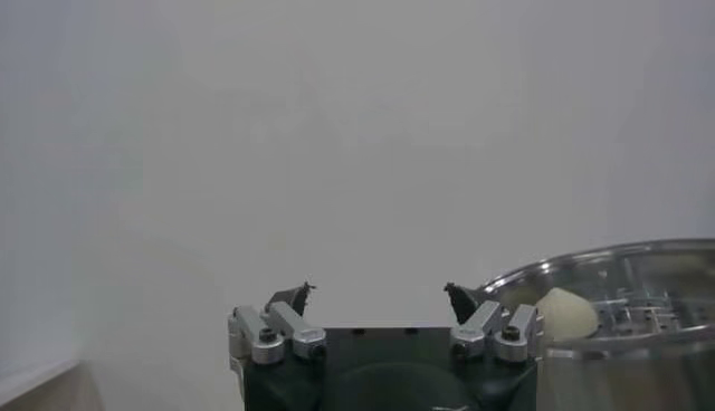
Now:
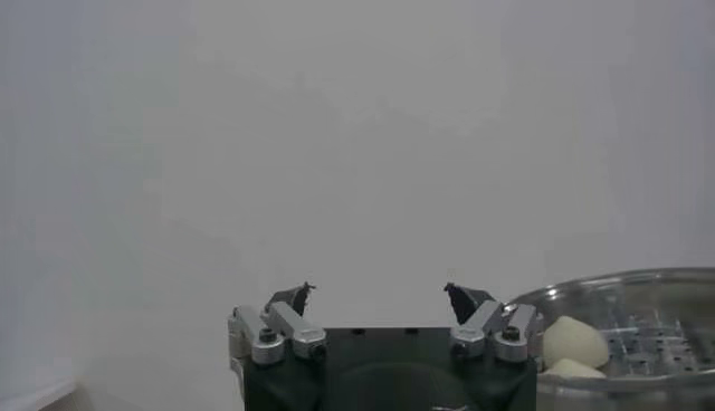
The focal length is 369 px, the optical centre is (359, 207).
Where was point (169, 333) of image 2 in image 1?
[168, 310]
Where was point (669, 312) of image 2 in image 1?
[658, 284]
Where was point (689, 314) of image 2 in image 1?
[677, 285]
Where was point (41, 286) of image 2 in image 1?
[40, 265]
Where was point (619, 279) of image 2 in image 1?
[610, 253]
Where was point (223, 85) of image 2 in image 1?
[218, 63]
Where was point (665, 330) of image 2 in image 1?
[653, 300]
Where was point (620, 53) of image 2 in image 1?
[617, 30]
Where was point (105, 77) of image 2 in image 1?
[97, 54]
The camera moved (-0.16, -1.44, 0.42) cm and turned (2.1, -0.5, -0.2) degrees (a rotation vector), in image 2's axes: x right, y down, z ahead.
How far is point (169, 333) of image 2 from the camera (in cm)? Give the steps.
In image 1: (168, 310)
Lens distortion: small
Without the rotation = (168, 310) rotated by (-2.1, 0.5, 0.2) degrees = (170, 324)
Shift in y = 324 − 333 = -9 px, too small to triangulate
Estimated depth ≈ 66.3 cm
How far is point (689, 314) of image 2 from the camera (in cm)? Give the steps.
In image 1: (677, 285)
Lens distortion: small
Without the rotation = (677, 285) rotated by (-2.1, 0.5, 0.2) degrees = (685, 301)
Shift in y = 301 − 314 = -13 px
Pixels from centre = 301 − 207 = 94 px
Depth = (focal length × move down − pixels from centre × move ahead) ÷ shift = (369 × (-1.44) − 94 × 0.42) ÷ (-13) = (-531.36 − 39.48) ÷ (-13) = -570.84 ÷ (-13) = 43.9 cm
